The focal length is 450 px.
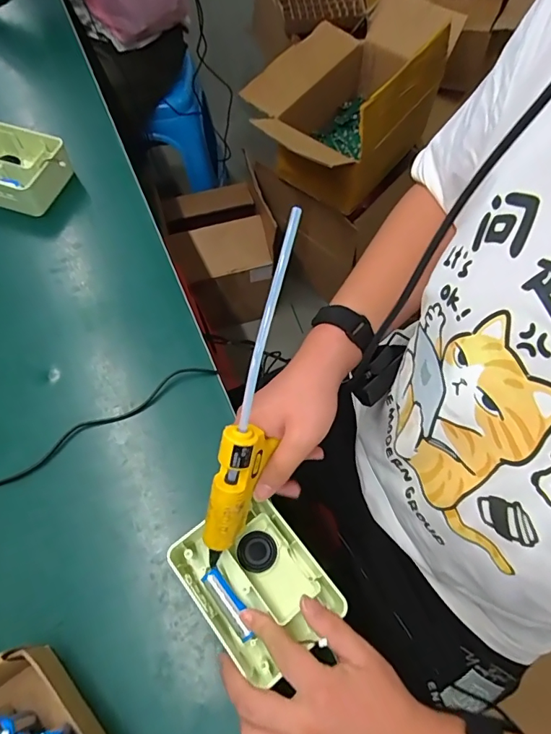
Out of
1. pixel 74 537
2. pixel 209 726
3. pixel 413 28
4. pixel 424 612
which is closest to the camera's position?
pixel 209 726

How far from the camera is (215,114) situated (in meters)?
1.403

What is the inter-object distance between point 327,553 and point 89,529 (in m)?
0.319

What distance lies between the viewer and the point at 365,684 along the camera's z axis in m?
0.341

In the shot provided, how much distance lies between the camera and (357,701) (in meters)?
0.335

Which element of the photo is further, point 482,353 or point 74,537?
point 74,537

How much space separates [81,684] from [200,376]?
31.8 cm

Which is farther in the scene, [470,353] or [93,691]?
[93,691]

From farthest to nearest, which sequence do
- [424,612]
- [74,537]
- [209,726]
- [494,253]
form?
1. [424,612]
2. [74,537]
3. [209,726]
4. [494,253]

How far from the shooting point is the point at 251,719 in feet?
1.069

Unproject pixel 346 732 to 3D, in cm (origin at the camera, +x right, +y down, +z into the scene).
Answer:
(5.4, 27.6, 32.5)

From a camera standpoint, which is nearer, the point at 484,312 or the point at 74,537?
the point at 484,312

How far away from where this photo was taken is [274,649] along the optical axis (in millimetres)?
365

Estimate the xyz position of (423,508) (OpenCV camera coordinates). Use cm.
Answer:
(13.4, 12.9, 39.8)

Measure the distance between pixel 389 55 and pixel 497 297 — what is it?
43.77 inches

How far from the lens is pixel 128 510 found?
45.5 cm

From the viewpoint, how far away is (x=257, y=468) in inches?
15.34

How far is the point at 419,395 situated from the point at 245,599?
0.792 feet

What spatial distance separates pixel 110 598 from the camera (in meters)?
0.418

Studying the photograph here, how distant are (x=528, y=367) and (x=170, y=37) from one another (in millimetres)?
1249

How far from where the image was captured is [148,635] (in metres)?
0.406

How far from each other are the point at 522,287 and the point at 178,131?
1.230 meters

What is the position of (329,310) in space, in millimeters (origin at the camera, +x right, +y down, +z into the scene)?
(53, -54, 433)
